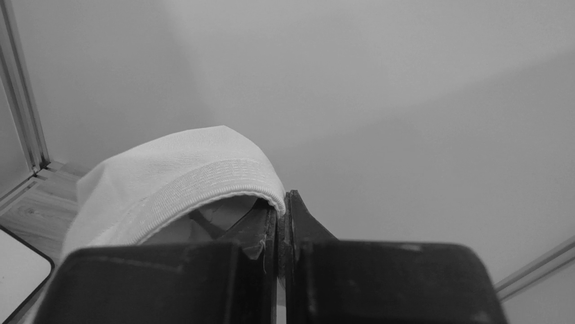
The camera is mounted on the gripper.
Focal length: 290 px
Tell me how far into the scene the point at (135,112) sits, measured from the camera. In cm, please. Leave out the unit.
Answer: 58.9
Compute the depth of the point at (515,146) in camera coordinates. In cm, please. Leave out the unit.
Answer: 51.2
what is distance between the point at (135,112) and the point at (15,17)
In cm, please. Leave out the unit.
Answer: 24.3
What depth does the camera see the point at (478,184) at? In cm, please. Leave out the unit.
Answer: 57.2
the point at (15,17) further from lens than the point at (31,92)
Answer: no
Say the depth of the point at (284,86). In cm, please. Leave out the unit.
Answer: 51.1
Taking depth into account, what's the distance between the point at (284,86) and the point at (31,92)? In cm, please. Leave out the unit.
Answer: 53.3
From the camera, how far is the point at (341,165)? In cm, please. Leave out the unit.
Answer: 59.5
